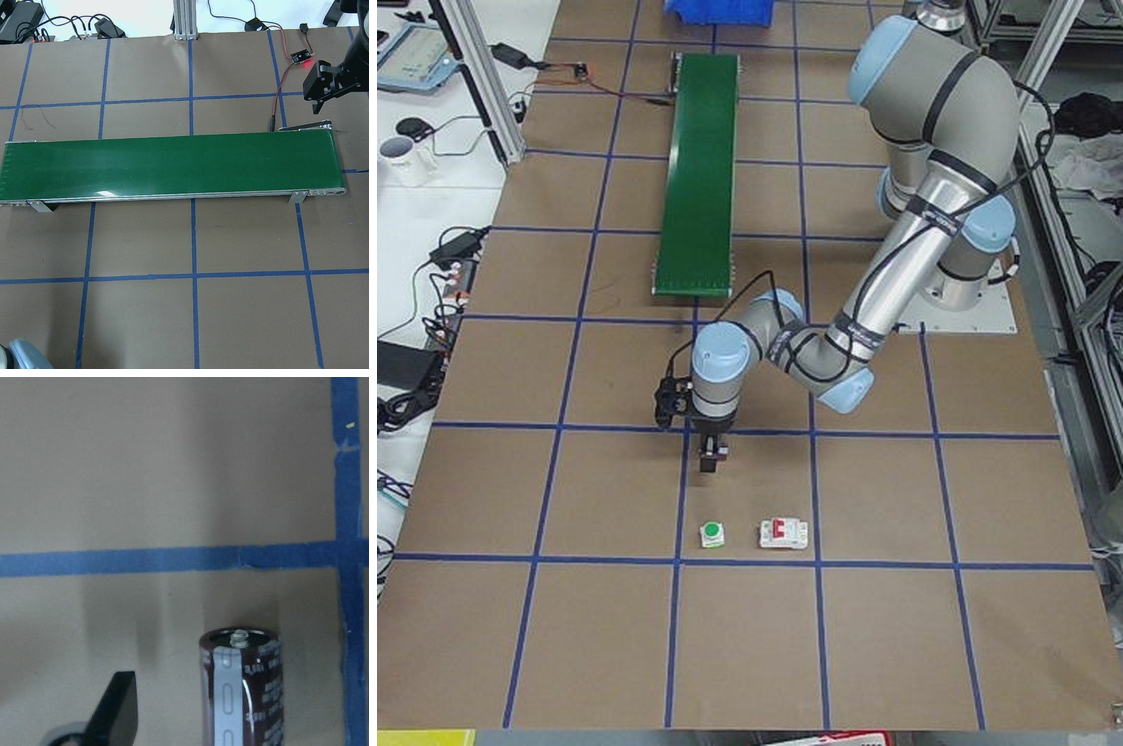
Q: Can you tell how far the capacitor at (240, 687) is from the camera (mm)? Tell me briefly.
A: Somewhere near 134 mm.
